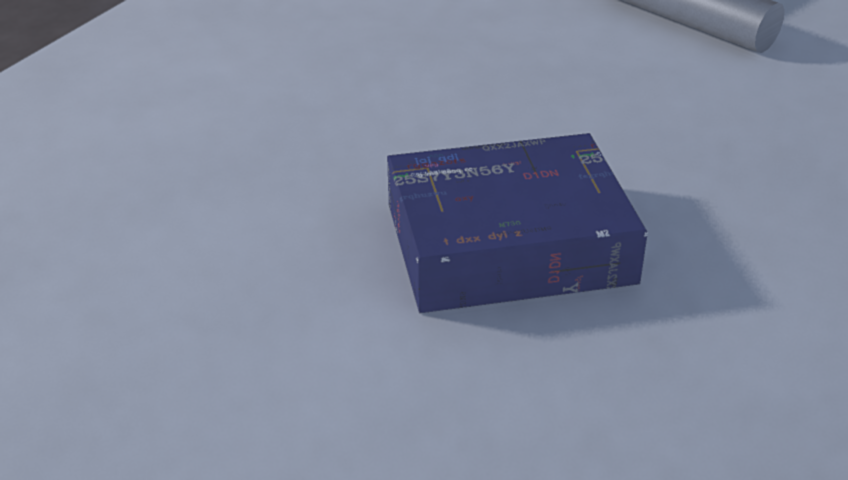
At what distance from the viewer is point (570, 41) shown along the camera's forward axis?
1.898 ft

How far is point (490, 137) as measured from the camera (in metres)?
0.504

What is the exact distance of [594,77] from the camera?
1.797 ft

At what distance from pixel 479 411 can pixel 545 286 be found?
0.064 metres

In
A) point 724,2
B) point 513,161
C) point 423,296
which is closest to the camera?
point 423,296

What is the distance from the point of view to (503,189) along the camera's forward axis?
0.424 meters

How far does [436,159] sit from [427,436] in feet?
0.418

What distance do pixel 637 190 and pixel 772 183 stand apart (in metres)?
0.059

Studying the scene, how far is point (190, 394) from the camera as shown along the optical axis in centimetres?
37.5

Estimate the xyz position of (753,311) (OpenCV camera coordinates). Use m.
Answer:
(0.123, 0.027, 0.407)

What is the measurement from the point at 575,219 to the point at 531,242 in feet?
0.073

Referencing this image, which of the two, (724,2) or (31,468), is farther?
(724,2)

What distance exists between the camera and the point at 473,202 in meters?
0.418

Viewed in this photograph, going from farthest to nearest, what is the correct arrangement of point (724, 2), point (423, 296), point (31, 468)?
point (724, 2), point (423, 296), point (31, 468)

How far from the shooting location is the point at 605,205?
0.415 m

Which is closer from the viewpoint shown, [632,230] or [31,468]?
[31,468]

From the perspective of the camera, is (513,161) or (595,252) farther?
(513,161)

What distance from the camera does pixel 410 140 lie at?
503 millimetres

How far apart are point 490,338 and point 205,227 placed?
0.133 meters

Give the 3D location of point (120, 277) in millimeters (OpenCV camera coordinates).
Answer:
(-118, 15, 426)

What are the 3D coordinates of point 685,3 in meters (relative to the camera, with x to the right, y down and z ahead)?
(0.138, -0.125, 0.576)

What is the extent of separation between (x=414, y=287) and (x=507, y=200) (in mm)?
49

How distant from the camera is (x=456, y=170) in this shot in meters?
0.435
